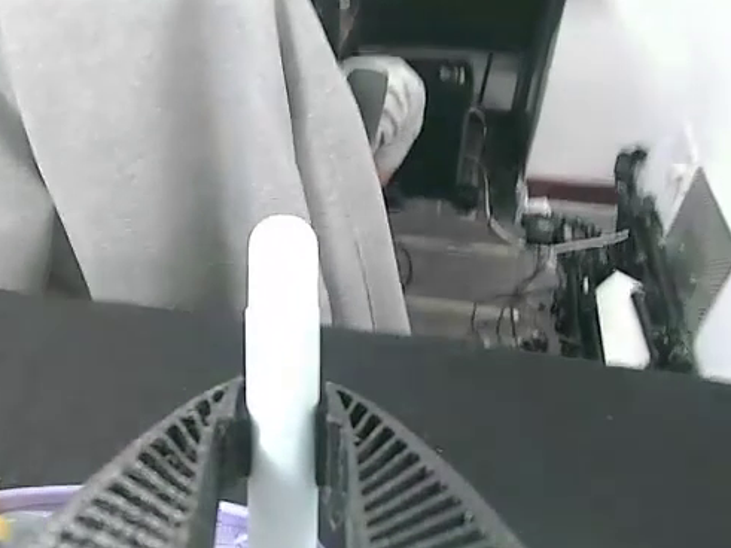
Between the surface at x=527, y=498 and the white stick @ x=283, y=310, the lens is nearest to the white stick @ x=283, y=310.
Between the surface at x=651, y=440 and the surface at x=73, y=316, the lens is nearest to the surface at x=651, y=440.
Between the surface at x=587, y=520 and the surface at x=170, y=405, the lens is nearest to the surface at x=587, y=520.
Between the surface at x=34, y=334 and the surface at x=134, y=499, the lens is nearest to the surface at x=134, y=499.
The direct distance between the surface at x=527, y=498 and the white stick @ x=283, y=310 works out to 355 mm.
